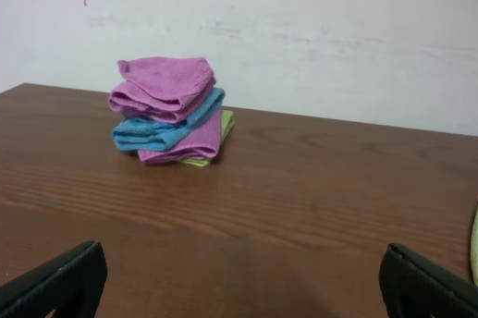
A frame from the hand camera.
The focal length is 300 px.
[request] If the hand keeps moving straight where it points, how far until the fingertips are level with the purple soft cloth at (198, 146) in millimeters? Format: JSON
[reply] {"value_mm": 299}
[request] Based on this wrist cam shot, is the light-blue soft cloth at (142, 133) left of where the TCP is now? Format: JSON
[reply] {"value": true}
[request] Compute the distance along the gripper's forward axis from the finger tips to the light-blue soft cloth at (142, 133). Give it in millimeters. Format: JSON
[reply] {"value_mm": 304}
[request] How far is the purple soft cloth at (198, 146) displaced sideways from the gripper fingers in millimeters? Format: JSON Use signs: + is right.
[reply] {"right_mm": -57}
